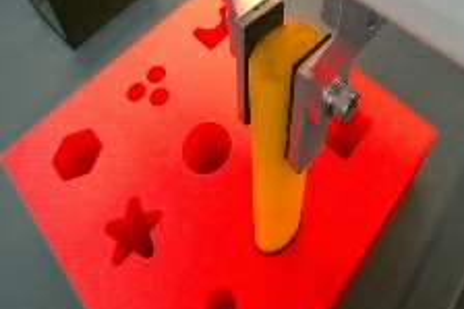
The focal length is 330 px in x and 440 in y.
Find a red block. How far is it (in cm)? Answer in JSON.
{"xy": [152, 227], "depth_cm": 21.9}
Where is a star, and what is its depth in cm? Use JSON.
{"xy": [131, 233], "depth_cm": 22.5}
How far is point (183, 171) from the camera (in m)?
0.22
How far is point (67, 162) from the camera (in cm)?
24.4
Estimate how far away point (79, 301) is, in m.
0.24
